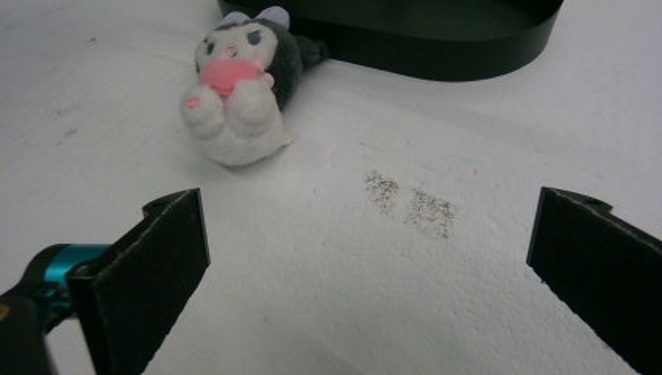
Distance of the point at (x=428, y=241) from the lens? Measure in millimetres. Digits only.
159
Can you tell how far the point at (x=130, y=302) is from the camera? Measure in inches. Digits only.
2.4
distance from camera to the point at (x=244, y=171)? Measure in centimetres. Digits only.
20.0
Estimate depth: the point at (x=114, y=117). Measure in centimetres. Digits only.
24.6
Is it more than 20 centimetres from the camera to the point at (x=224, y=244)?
No
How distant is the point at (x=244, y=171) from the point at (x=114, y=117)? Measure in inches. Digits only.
4.9
